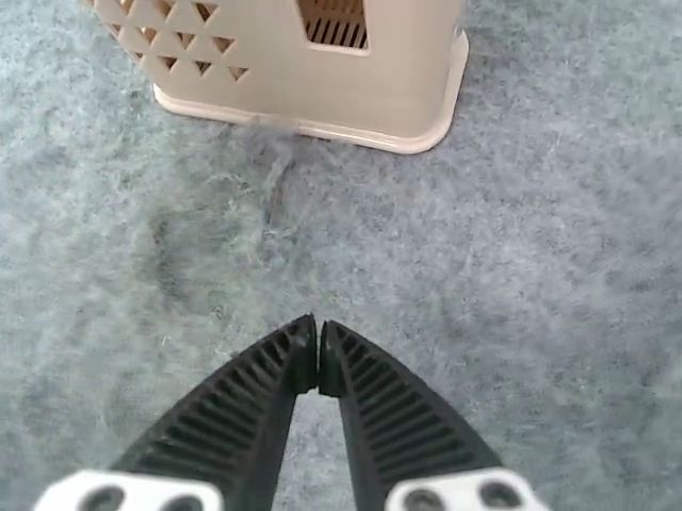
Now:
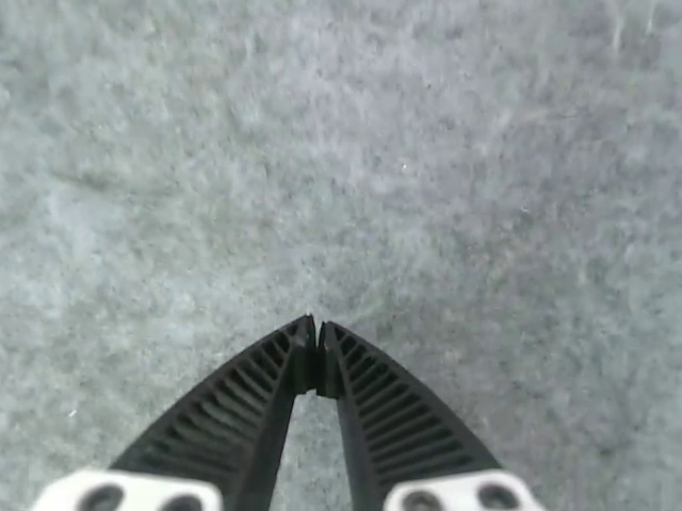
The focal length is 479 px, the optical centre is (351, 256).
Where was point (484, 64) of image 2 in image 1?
[665, 319]
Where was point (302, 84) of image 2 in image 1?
[507, 301]
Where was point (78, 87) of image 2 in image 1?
[333, 264]
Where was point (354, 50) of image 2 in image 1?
[554, 283]
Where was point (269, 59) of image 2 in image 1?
[483, 275]
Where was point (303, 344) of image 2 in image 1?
on the gripper
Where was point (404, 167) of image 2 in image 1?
[585, 390]
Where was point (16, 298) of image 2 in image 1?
hidden
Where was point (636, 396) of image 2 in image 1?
out of view
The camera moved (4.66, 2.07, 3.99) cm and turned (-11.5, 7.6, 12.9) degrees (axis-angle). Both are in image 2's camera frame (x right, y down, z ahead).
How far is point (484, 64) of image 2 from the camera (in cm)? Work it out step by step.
Match in image 1: (665, 319)
Lens distortion: small
Corrected for the turn = (665, 319) rotated by (11.5, -7.6, -12.9) degrees = (578, 162)
Shift in y = 162 − 64 = 98 px
Pixels from centre = 162 − 256 = -94 px
Depth = (focal length × move down − pixels from centre × move ahead) ÷ shift = (479 × 2.07 − (-94) × 3.99) ÷ 98 = (991.53 − (-375.06)) ÷ 98 = 1366.59 ÷ 98 = 13.9 cm
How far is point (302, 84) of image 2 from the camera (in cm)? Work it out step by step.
Match in image 1: (507, 301)
Lens distortion: small
Corrected for the turn = (507, 301) rotated by (11.5, -7.6, -12.9) degrees = (436, 177)
Shift in x = 436 − 302 = 134 px
Pixels from centre = 436 − 351 = 85 px
Depth = (focal length × move right − pixels from centre × move ahead) ÷ shift = (479 × 4.66 − 85 × 3.99) ÷ 134 = (2232.14 − 339.15) ÷ 134 = 1892.99 ÷ 134 = 14.1 cm
